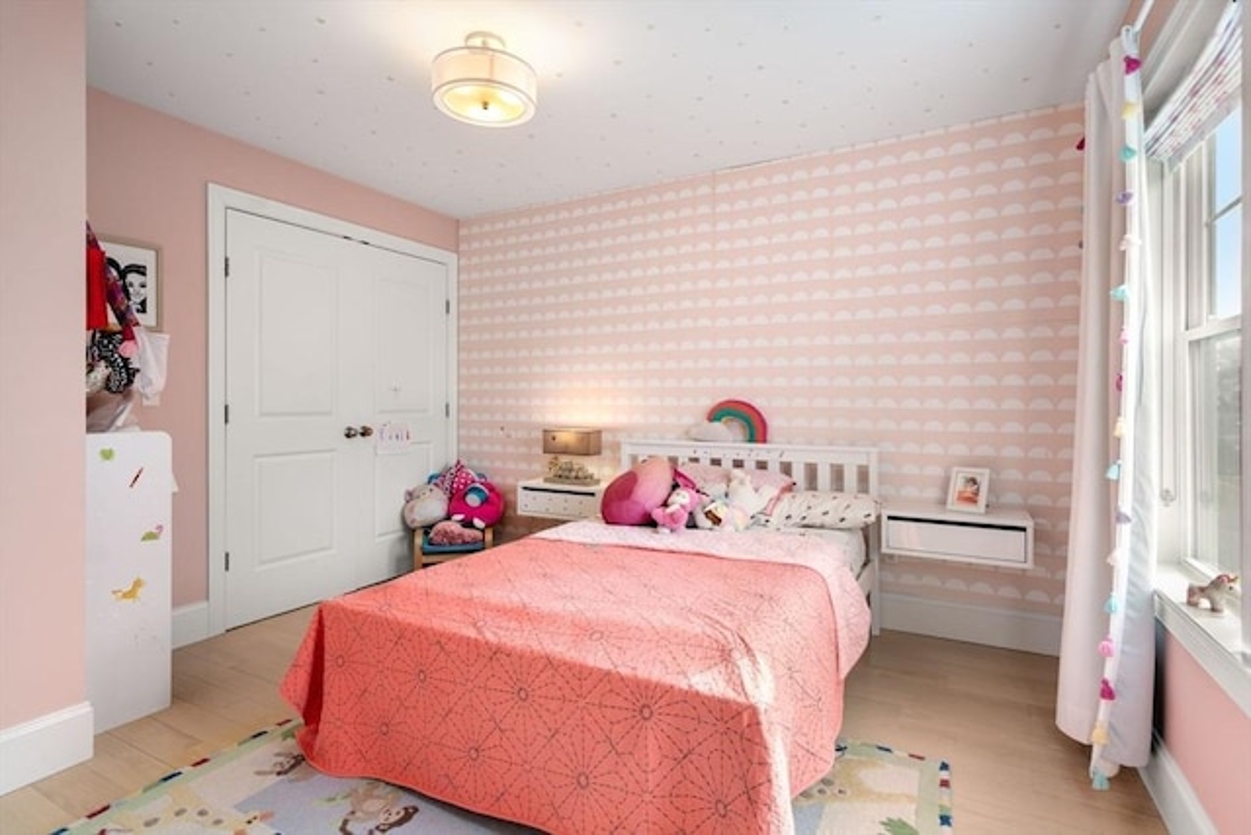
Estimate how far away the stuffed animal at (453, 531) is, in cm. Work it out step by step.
Endpoints: (429, 532), (484, 532)
Real span ≈ 35.0 cm
Apparent span = 484 - 429 = 55 px
Focal length ≈ 640 px
Depth = focal length · real span / apparent span = 640 · 35.0 / 55 = 407.3 cm
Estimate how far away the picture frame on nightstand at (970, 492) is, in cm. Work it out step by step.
Endpoints: (967, 466), (968, 512)
Real span ≈ 21.4 cm
Apparent span = √((968 - 967)² + (512 - 466)²) = 46 px
Depth = focal length · real span / apparent span = 640 · 21.4 / 46 = 297.7 cm
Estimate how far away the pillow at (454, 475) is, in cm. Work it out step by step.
Endpoints: (427, 481), (481, 477)
Real span ≈ 37.2 cm
Apparent span = √((481 - 427)² + (481 - 477)²) = 54 px
Depth = focal length · real span / apparent span = 640 · 37.2 / 54 = 440.9 cm
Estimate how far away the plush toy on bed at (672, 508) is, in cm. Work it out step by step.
Endpoints: (657, 529), (692, 495)
Real span ≈ 22.7 cm
Apparent span = √((692 - 657)² + (529 - 495)²) = 49 px
Depth = focal length · real span / apparent span = 640 · 22.7 / 49 = 296.5 cm
